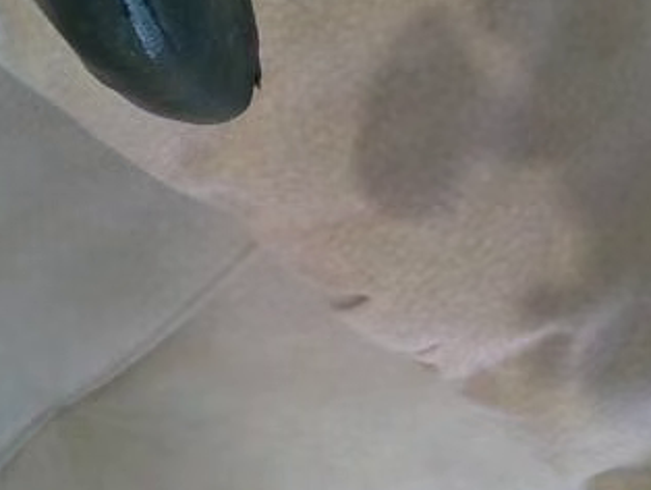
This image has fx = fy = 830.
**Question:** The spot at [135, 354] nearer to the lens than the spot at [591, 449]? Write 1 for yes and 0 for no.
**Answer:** 0

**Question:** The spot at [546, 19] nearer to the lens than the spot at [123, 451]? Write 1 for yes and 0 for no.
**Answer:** 1

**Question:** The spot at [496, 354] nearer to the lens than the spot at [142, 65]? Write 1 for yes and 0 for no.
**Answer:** 0

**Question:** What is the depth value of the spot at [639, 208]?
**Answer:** 20.5 cm

